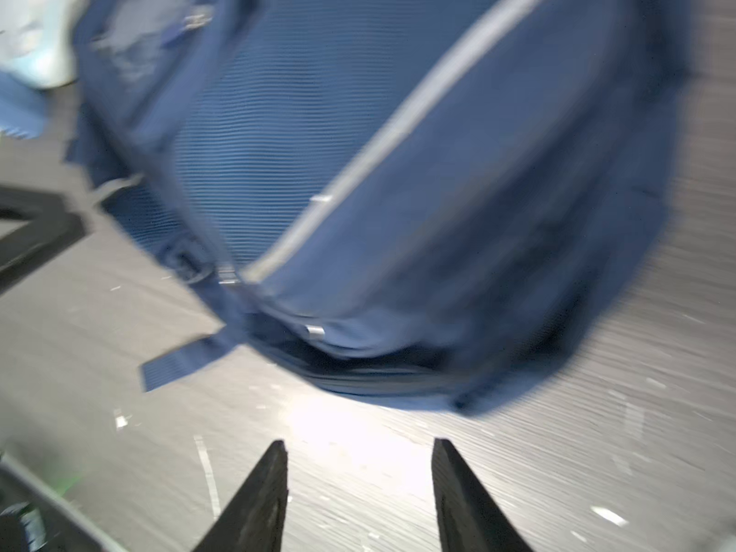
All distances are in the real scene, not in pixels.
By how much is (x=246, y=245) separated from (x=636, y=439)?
25.4 cm

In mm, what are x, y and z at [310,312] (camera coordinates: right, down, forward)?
(-31, 18, 164)

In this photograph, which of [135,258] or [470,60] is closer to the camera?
[470,60]

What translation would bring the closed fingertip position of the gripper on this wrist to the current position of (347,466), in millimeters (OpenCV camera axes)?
(-14, 87, 145)

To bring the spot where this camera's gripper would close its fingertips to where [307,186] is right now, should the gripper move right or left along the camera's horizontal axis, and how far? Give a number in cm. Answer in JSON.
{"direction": "left", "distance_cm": 3.0}

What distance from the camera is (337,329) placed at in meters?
0.166

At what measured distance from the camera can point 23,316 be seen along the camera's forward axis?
1.203 feet

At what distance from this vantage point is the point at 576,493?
0.194 meters

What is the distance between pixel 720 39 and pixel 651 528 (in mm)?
271

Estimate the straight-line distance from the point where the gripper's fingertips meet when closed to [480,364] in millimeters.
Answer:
86

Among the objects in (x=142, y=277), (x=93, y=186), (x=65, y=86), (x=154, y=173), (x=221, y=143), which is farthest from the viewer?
(x=65, y=86)

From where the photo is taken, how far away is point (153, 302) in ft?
1.009

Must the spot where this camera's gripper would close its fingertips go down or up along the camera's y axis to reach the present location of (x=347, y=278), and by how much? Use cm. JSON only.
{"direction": "up", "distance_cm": 5.0}

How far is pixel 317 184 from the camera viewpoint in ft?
0.524

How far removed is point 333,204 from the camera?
0.156 meters

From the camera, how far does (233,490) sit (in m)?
0.268

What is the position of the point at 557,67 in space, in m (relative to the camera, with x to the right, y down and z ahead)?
(0.083, -0.086, 0.138)

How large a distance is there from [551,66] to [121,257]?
396 mm

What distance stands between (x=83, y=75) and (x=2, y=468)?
1.417ft

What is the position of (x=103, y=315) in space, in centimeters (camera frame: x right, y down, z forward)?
(-28.4, 4.0, 32.7)

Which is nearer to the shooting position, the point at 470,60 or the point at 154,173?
the point at 470,60

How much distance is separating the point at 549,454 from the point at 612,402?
0.050 meters

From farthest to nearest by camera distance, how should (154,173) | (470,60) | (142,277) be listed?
(142,277) > (154,173) > (470,60)

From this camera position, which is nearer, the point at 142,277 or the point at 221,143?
the point at 221,143

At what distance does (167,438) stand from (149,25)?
12.59 inches

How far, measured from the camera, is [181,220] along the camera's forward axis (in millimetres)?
228

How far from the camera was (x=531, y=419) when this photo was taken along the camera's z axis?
204 mm
